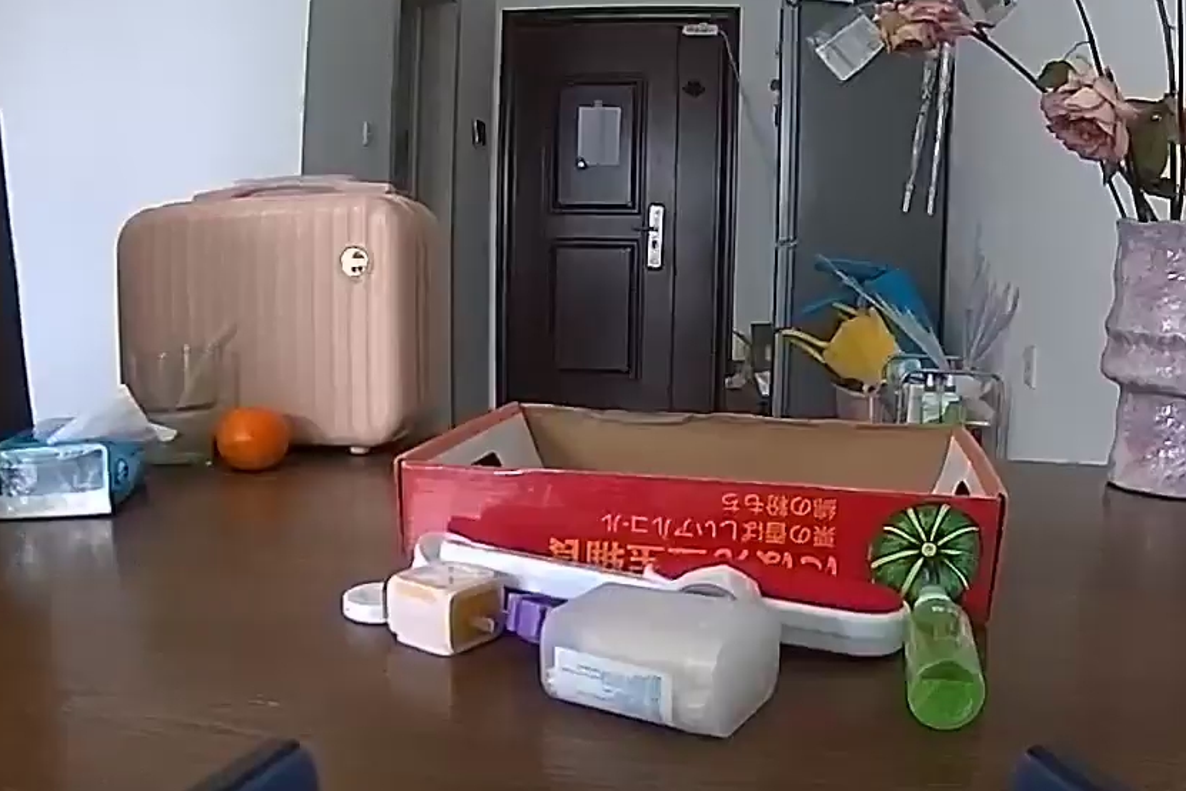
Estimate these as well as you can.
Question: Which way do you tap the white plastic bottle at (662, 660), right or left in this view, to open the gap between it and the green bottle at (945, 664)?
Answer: Left.

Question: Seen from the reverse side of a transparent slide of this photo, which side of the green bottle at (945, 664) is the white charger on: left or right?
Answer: Right.

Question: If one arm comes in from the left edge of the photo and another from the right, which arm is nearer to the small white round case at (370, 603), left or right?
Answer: Left.

